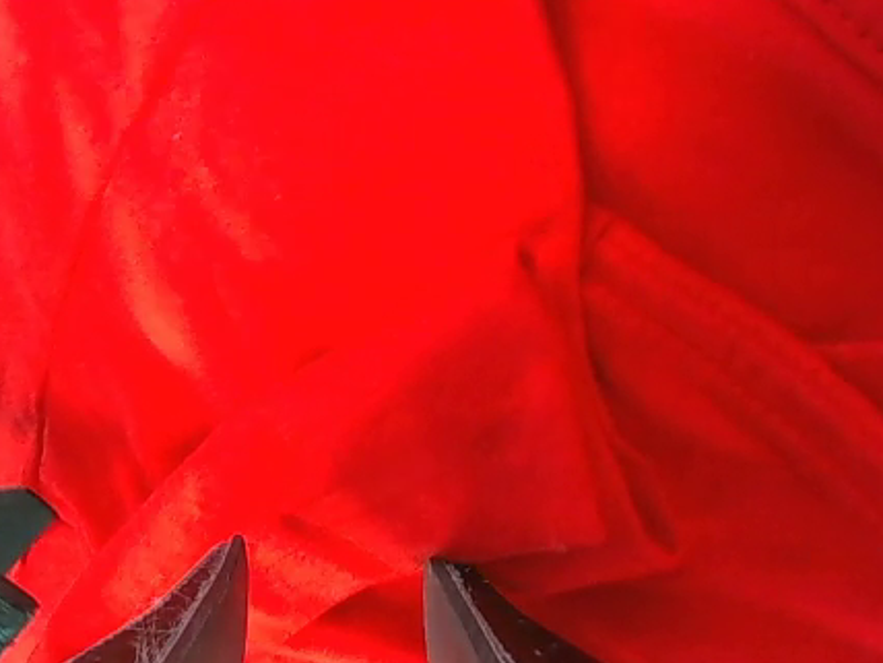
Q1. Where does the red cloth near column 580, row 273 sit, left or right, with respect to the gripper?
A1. Right!

